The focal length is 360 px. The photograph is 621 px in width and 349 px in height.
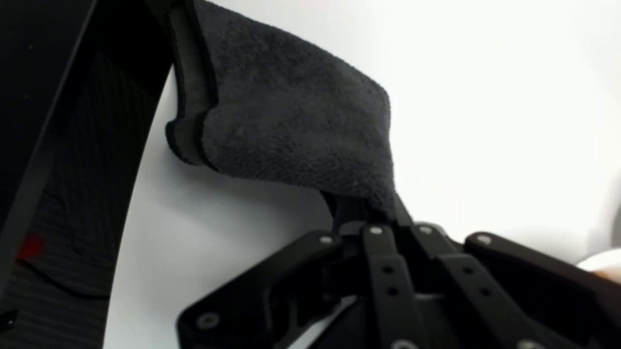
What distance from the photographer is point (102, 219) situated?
110.4 cm

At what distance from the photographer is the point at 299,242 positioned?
0.120 meters

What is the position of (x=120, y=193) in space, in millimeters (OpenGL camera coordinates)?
(-599, -54, -1115)

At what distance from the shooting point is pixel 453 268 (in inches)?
3.89

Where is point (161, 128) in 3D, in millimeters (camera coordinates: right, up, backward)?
(-109, 34, -258)

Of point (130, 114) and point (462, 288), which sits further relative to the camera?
point (130, 114)

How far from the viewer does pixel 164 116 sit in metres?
0.258

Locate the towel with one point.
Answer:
[300, 111]

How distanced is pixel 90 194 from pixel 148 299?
3.363 feet

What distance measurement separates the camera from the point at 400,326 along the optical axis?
0.075 metres

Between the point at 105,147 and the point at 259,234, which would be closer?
the point at 259,234

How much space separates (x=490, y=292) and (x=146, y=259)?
0.230m

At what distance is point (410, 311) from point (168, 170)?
221mm

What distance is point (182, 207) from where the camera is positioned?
0.843 ft

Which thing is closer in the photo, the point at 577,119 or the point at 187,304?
the point at 187,304

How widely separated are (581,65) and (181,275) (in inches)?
14.50

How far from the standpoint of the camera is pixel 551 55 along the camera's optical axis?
303mm

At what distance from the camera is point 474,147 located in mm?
288
